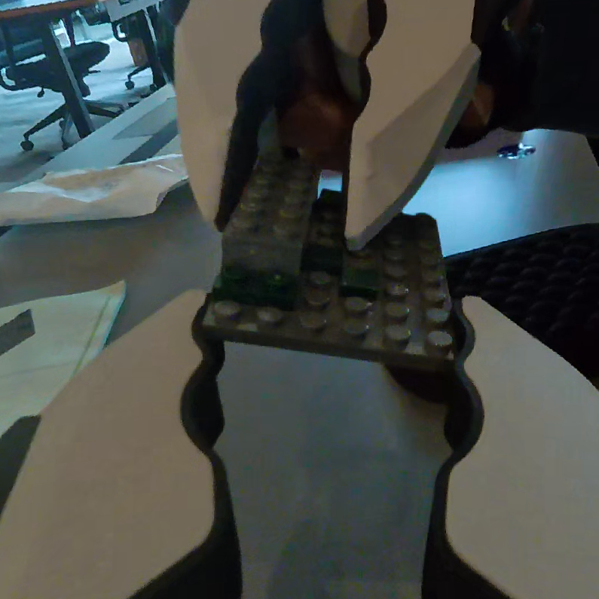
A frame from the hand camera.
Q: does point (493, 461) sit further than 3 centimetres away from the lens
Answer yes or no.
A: Yes
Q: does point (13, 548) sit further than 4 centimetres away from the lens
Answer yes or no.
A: Yes
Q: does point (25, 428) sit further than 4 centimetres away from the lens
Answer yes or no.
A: Yes
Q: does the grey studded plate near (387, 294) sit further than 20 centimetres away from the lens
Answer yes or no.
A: No
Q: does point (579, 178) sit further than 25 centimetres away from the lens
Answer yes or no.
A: Yes
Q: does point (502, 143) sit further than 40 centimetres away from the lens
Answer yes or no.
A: Yes
